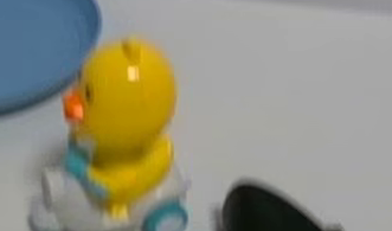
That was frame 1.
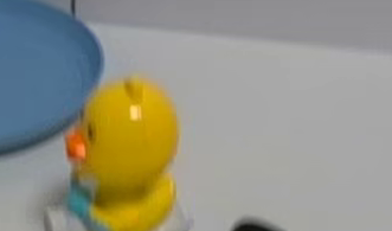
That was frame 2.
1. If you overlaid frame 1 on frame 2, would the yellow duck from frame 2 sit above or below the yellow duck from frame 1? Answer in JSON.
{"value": "below"}
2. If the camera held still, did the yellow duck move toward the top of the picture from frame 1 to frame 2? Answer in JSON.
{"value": "no"}
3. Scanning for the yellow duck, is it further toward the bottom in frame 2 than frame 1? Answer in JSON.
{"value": "yes"}
